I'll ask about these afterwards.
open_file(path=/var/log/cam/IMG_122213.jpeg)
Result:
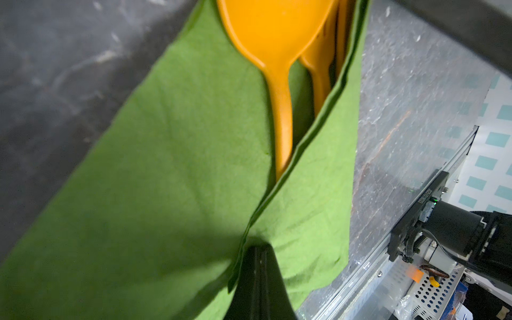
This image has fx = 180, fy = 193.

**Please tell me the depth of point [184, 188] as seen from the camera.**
2.4 inches.

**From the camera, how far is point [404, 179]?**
8.5 inches.

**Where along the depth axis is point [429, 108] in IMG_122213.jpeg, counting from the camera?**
7.5 inches.

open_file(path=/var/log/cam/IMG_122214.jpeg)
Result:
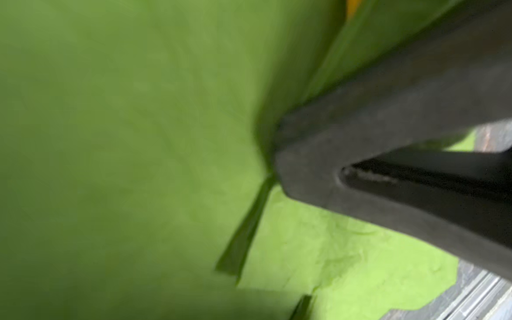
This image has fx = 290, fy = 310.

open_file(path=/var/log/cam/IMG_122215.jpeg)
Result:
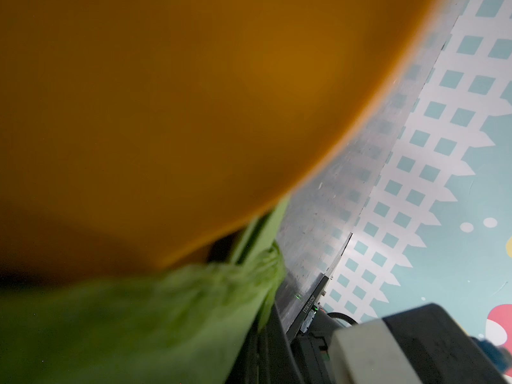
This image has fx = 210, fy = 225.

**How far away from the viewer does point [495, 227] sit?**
17.4 inches.

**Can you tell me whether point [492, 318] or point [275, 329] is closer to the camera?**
Point [275, 329].

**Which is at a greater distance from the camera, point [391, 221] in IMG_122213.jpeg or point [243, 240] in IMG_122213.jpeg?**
Point [391, 221] in IMG_122213.jpeg.

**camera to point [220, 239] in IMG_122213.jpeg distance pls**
3.0 inches.

